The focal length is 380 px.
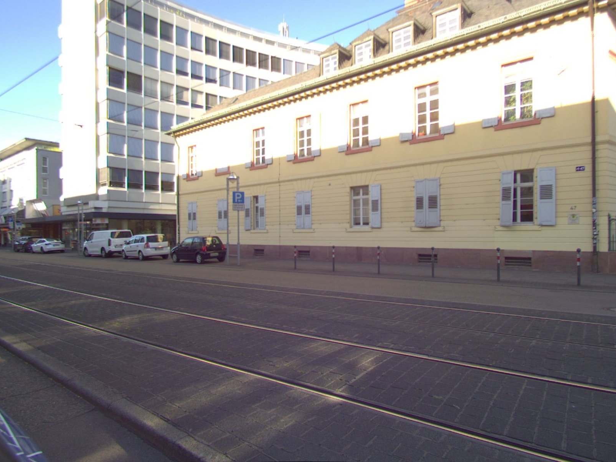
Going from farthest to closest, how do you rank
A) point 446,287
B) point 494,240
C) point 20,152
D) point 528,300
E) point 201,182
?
point 20,152 > point 201,182 > point 494,240 > point 446,287 > point 528,300

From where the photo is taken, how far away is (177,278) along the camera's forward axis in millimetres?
13148

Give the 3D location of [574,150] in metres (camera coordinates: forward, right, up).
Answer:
(13.24, 9.18, 2.70)

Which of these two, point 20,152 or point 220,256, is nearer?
point 220,256

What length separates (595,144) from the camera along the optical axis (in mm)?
12800

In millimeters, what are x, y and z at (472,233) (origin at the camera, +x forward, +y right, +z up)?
(15382, 6592, -91)

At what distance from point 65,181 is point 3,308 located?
4165 centimetres

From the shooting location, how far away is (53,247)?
36.2 m

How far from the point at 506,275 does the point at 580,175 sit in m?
4.30

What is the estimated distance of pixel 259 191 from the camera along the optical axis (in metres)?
23.2

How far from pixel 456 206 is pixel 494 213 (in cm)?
149

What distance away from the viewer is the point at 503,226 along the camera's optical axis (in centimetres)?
1463

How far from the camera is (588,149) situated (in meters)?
13.0

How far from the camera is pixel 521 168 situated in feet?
46.9

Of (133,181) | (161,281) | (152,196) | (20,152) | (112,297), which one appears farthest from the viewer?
(20,152)

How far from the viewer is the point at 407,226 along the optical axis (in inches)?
675

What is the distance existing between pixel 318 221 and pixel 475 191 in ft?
26.2

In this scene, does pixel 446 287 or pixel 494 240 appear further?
pixel 494 240

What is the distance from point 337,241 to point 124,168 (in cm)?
2821

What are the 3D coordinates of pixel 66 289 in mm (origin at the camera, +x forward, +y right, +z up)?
(10538, -6630, -1552)

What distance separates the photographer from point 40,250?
36534mm

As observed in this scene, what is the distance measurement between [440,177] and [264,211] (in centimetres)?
1064

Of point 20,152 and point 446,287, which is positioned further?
point 20,152
